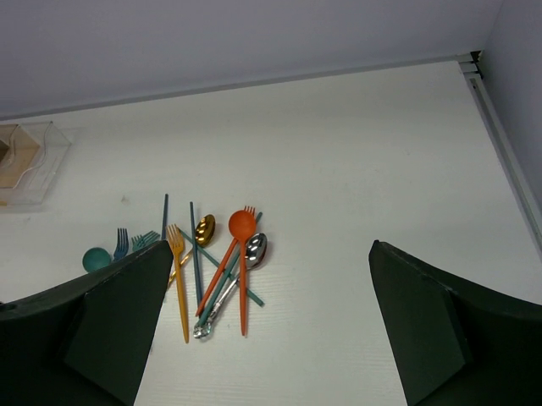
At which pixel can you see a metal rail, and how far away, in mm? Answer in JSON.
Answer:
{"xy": [500, 127], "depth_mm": 534}

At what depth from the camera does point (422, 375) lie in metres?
0.095

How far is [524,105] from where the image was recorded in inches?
19.58

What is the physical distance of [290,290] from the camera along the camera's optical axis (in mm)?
451

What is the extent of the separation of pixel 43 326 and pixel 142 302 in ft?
0.165

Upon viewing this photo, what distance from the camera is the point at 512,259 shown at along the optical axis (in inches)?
16.46

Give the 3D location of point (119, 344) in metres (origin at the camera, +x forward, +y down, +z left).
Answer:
(0.101, 0.044, 0.045)

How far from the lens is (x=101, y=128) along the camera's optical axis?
70.9 cm

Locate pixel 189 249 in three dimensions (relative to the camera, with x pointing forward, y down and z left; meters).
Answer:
(0.514, 0.073, 0.121)

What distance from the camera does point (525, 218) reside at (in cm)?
44.5

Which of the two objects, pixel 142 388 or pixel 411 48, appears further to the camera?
pixel 411 48

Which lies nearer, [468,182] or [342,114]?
[468,182]

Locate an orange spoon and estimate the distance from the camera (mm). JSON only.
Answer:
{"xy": [242, 224], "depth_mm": 497}

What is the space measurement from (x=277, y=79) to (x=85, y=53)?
0.392 meters

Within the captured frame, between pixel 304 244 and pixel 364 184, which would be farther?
pixel 364 184

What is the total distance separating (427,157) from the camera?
51.8 centimetres

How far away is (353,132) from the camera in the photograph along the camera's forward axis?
0.572 meters

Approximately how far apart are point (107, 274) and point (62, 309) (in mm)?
26

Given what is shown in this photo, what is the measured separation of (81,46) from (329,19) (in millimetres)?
485
